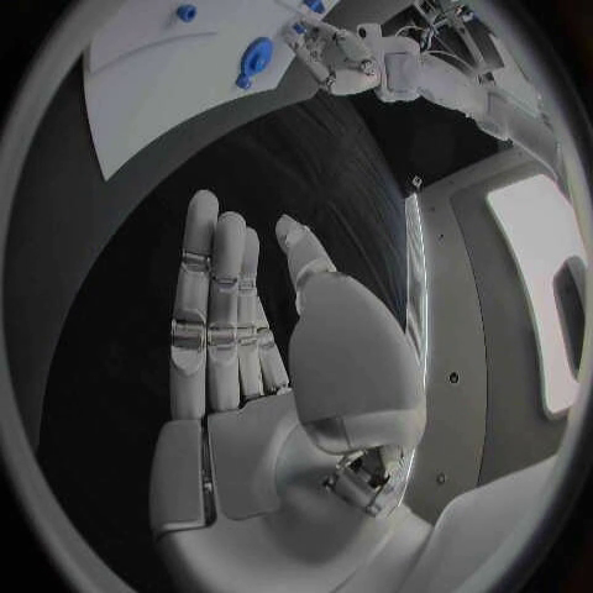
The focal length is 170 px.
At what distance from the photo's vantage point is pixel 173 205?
9.08 inches

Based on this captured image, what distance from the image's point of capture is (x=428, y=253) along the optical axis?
1872 mm

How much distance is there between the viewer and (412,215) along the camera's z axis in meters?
2.405

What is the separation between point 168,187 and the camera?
0.728ft

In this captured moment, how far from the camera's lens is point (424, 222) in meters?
2.102

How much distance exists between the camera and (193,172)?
25.4 centimetres

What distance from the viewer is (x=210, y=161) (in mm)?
281

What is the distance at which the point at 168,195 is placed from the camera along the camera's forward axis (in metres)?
0.223
